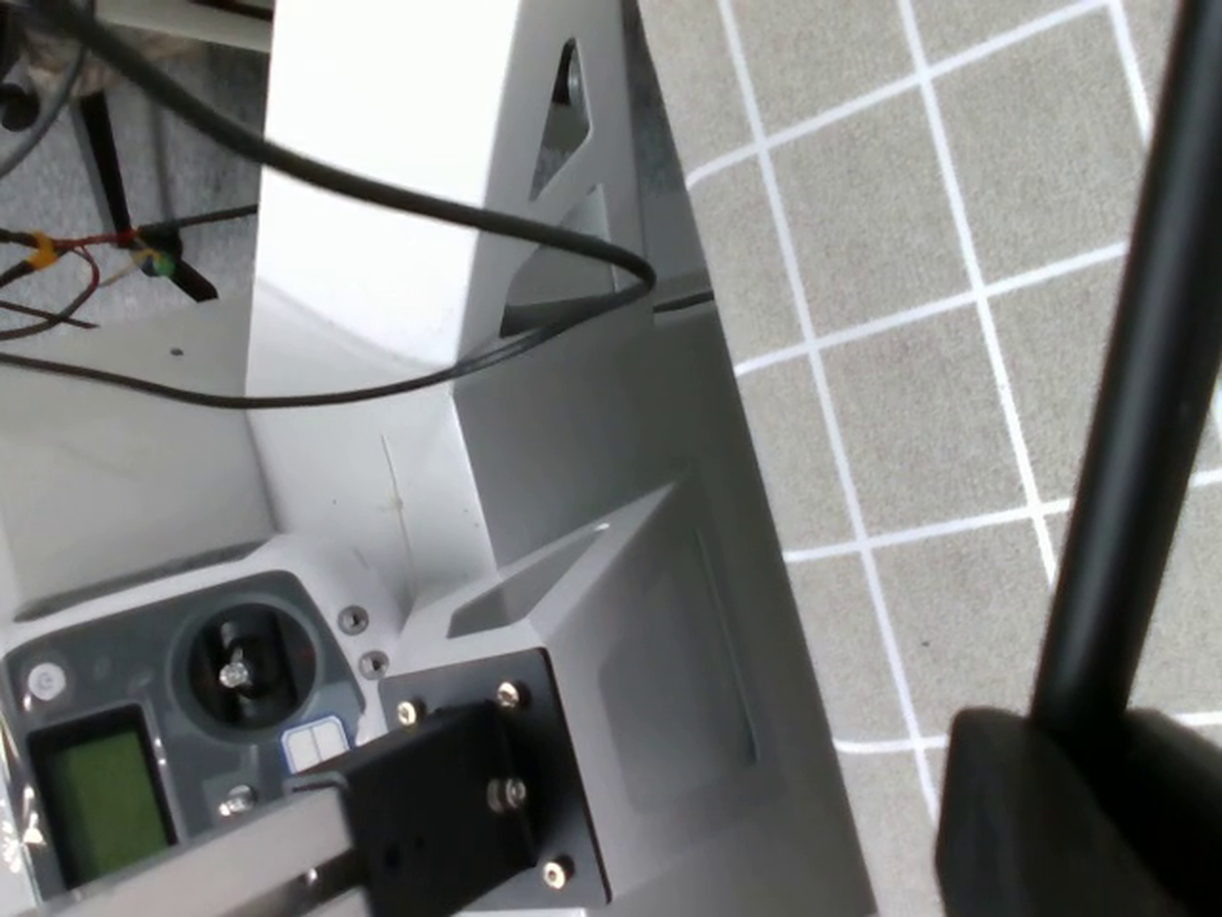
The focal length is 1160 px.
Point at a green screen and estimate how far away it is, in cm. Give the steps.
Location: (104, 791)
Edge pixels: (58, 819), (156, 793)
Size in pixels = sqrt((156 - 58)^2 + (819 - 793)^2) = 101 px
Physical size: about 3.6 cm
Distance from the camera = focal length * physical size / size in pixels = 1160 * 3.6 / 101 = 41.3 cm
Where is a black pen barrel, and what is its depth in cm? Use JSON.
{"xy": [1142, 419], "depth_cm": 8.9}
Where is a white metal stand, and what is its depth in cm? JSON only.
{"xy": [516, 440], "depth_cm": 47.2}
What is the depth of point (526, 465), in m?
0.472
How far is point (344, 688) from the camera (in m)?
0.415
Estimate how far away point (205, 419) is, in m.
0.526
